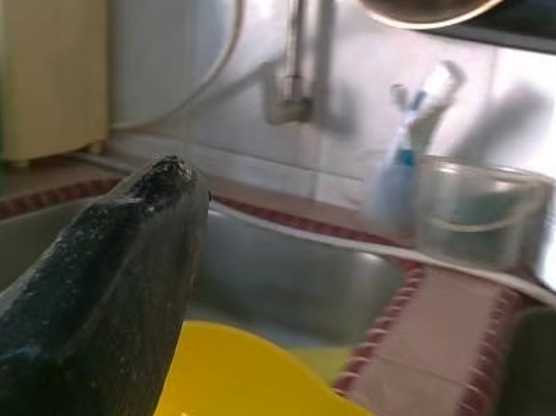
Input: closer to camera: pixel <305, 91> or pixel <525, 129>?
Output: Pixel <525, 129>.
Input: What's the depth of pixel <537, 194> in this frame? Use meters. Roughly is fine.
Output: 0.47 m.
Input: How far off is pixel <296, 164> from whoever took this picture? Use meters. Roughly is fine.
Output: 0.68 m.
